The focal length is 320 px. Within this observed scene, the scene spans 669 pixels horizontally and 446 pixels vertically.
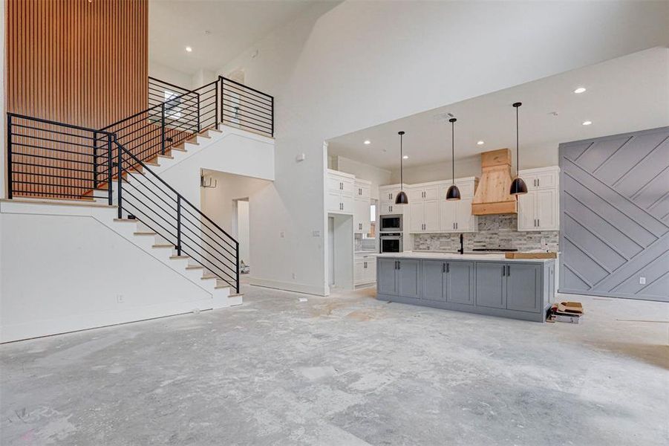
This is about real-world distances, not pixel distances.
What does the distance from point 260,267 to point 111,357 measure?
4.86 m

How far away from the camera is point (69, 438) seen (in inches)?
79.1

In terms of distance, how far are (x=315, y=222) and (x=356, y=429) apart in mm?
5111

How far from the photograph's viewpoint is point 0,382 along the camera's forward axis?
2.82 m

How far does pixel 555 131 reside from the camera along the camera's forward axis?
21.2 feet

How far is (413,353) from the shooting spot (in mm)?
3445

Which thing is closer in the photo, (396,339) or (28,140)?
(396,339)

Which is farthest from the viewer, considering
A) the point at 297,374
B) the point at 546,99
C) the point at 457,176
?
the point at 457,176

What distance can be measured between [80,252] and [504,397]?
5.22 m

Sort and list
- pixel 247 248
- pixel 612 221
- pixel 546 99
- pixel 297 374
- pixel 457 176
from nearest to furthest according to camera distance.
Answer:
pixel 297 374 → pixel 546 99 → pixel 612 221 → pixel 457 176 → pixel 247 248

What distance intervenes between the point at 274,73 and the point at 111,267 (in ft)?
19.3

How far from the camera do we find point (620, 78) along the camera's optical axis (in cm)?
425

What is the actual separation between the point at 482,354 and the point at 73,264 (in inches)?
205

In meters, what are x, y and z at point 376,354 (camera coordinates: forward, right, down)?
(3.43, 0.45, 1.39)

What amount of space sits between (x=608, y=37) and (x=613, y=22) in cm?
16

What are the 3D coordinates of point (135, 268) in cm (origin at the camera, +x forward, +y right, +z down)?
(484, -298, 68)

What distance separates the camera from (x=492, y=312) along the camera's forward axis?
5.05 meters

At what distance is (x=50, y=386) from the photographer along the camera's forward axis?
2752 mm

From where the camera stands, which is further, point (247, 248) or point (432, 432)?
point (247, 248)

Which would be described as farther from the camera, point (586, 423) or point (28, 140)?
point (28, 140)

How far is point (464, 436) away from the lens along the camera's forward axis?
2.01 m

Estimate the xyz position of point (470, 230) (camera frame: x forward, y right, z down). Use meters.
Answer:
(8.19, 3.44, 0.20)

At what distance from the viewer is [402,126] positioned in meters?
6.05
